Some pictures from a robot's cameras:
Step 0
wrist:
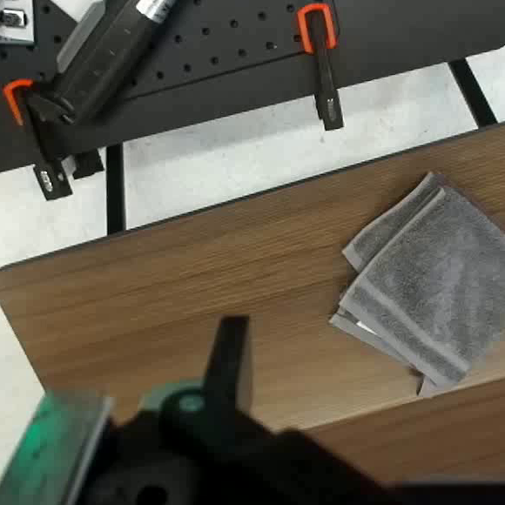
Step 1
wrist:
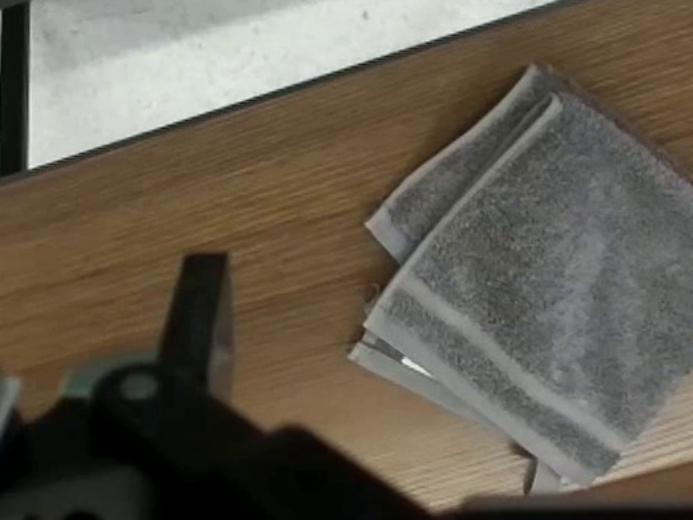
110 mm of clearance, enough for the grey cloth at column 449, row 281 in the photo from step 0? no
